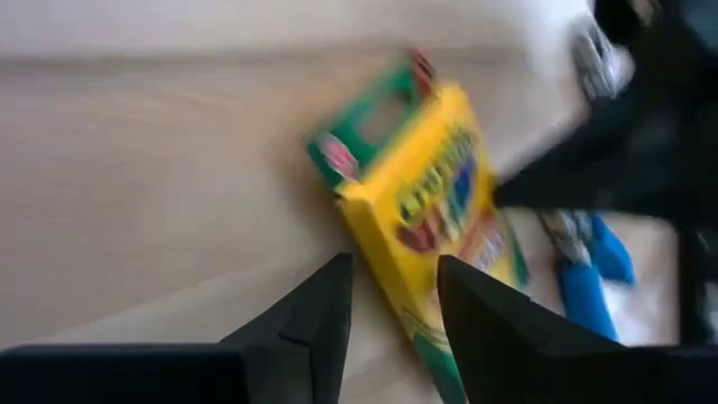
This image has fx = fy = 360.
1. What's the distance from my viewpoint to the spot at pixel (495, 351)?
Depth: 7.0 cm.
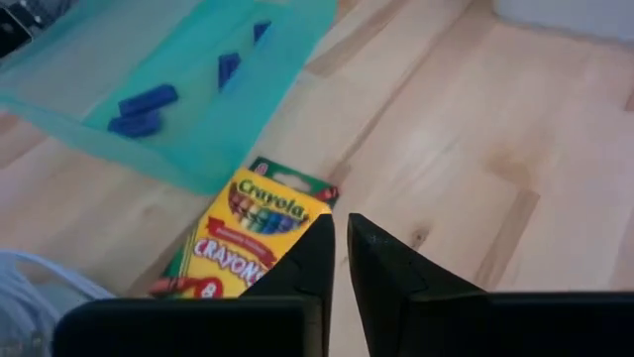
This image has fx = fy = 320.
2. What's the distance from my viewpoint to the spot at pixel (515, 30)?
Depth: 28.6 cm.
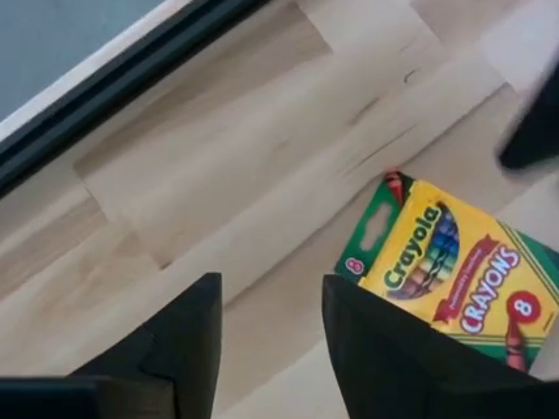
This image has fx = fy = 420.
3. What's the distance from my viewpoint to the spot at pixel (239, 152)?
Depth: 25.7 cm.
